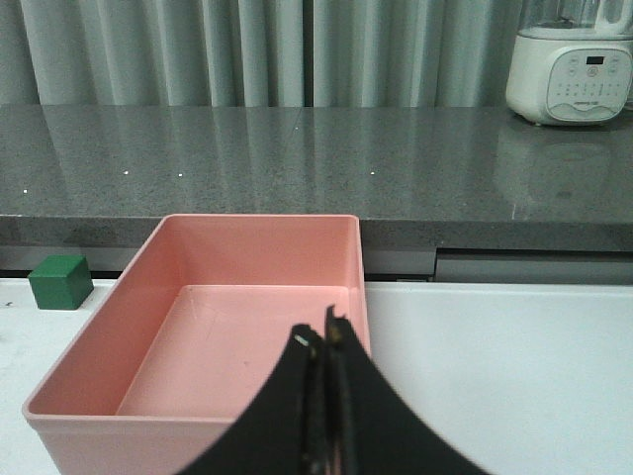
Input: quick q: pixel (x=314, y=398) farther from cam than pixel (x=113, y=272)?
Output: no
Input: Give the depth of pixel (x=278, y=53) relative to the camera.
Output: ~117.9 cm
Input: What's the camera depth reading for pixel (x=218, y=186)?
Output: ~71.9 cm
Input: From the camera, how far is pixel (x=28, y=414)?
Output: ~33.0 cm
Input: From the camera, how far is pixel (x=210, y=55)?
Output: ~117.1 cm
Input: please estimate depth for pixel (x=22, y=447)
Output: ~42.7 cm
